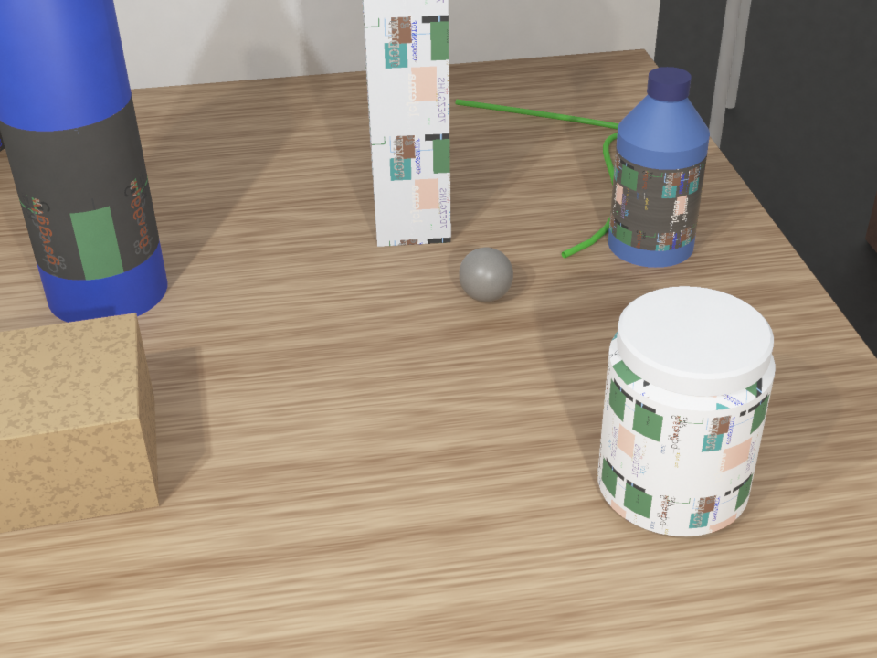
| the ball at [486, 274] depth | 80.7 cm |
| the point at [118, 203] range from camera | 77.2 cm |
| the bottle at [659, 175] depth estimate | 81.9 cm |
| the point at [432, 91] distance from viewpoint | 82.0 cm |
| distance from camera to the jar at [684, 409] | 58.5 cm |
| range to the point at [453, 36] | 115.6 cm |
